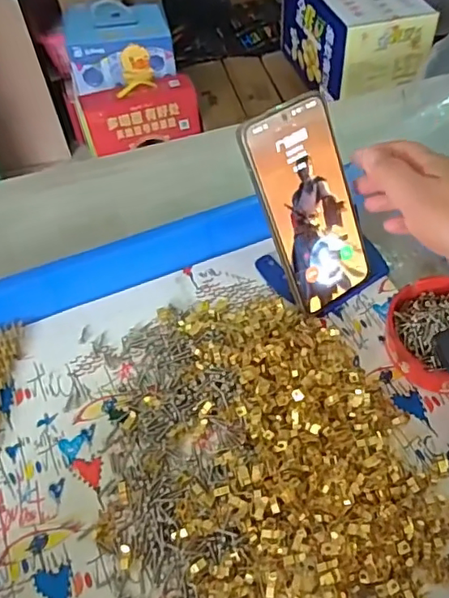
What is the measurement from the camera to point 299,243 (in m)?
0.425

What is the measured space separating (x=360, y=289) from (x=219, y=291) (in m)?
0.123

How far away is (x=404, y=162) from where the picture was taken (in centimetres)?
38.3

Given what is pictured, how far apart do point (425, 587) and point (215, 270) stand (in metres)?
0.304

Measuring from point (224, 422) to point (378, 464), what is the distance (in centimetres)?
11.4

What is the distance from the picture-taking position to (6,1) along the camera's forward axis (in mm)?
1602

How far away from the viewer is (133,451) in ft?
1.269

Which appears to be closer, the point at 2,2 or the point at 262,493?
the point at 262,493

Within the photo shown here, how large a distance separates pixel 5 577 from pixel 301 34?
1670 mm

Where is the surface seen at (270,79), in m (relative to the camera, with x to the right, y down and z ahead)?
(0.157, -0.681, 1.785)

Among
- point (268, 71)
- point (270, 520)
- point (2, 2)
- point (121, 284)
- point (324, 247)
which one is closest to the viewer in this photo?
point (270, 520)

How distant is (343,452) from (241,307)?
154mm

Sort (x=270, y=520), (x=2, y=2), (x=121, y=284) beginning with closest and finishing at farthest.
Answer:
(x=270, y=520) < (x=121, y=284) < (x=2, y=2)

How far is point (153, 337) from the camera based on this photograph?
448mm

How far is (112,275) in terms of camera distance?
22.54 inches

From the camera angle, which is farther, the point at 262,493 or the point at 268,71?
the point at 268,71

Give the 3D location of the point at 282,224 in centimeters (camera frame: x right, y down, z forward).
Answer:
(4.6, -5.4, 41.4)

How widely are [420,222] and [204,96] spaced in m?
1.453

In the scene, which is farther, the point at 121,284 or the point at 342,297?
the point at 121,284

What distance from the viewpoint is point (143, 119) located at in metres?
1.571

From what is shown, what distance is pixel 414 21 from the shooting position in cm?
144.4

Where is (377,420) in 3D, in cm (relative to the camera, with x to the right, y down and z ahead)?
(11.1, 8.9, 37.7)

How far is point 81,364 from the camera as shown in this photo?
1.449ft
